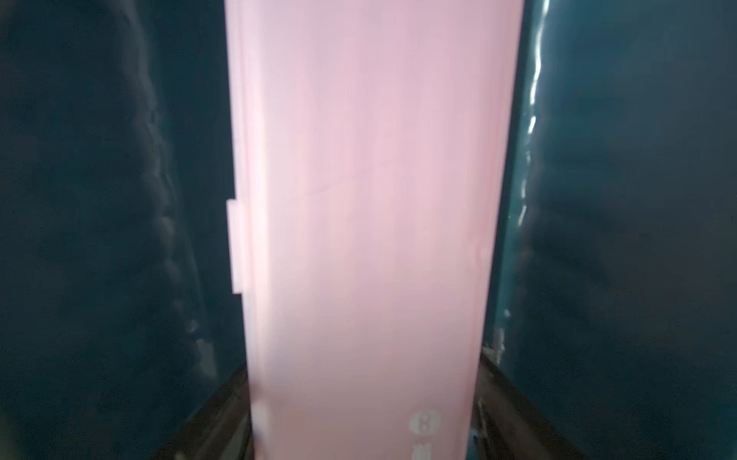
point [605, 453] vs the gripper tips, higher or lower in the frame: Lower.
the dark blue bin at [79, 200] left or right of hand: Left.
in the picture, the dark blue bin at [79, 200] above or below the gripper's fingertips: Above.
